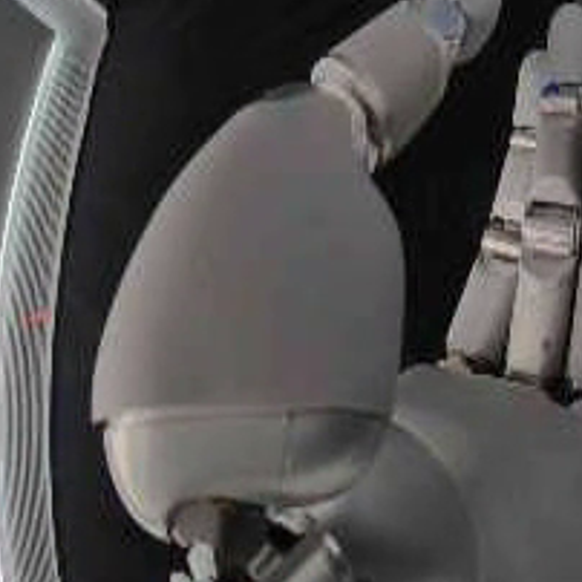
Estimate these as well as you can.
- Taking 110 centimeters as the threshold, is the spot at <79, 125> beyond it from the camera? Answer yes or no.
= Yes
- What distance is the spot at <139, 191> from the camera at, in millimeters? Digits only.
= 1283
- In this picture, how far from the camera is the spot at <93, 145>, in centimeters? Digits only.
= 151.2
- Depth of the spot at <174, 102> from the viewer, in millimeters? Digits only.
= 1240
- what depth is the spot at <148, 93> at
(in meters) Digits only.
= 1.337
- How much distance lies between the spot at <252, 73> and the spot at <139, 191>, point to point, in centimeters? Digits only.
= 50.7
